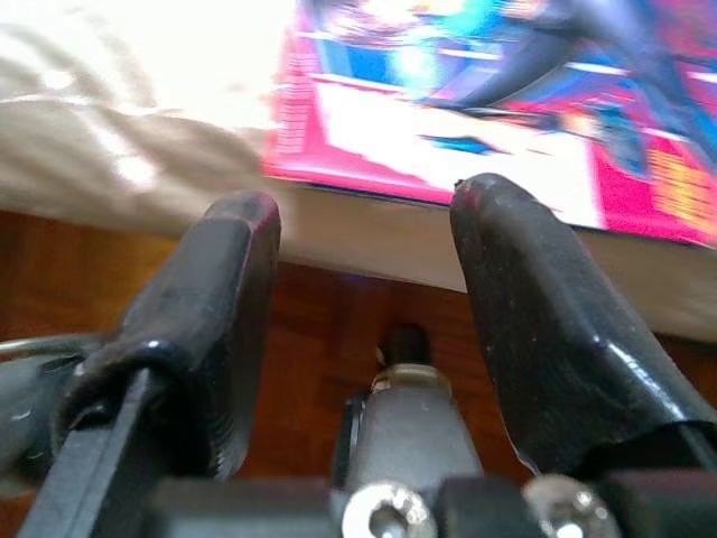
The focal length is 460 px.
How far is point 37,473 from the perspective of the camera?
26.9 centimetres

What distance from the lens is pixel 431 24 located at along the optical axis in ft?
0.720

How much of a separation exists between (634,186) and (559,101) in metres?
0.054

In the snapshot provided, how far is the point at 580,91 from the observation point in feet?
0.693

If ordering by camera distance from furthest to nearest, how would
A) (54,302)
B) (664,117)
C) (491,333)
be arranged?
1. (54,302)
2. (664,117)
3. (491,333)

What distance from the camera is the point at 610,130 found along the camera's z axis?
0.211 metres

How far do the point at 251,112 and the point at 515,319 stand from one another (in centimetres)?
20.4

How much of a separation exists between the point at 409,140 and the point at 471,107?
34mm

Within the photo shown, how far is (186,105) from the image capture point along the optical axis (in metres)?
0.240

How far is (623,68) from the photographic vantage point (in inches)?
8.17

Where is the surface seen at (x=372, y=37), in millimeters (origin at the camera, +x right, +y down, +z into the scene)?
(9, -114, 224)

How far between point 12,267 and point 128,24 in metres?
0.832

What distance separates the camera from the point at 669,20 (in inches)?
7.98

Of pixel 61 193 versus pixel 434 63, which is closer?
pixel 434 63

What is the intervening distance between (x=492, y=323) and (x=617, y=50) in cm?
19.7

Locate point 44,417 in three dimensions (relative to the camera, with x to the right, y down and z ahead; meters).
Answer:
(-0.187, 0.093, 0.269)

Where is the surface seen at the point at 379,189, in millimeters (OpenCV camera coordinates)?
(12, -37, 222)

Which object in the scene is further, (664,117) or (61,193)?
(61,193)

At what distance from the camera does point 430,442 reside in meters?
0.246

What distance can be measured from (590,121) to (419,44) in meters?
0.091

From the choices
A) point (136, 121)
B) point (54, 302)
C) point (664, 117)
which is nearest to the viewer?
point (664, 117)

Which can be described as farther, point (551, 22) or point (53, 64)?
point (53, 64)

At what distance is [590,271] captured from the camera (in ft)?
0.201
